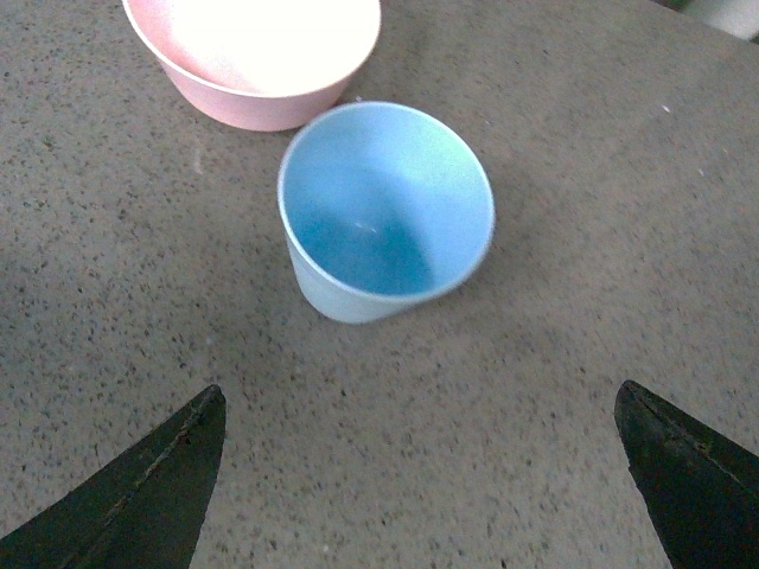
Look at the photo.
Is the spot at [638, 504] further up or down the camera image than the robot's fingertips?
down
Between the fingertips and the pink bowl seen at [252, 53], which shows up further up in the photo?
the pink bowl seen at [252, 53]
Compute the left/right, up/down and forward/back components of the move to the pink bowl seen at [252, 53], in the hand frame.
0.080m to the left, 0.053m up, 0.218m forward
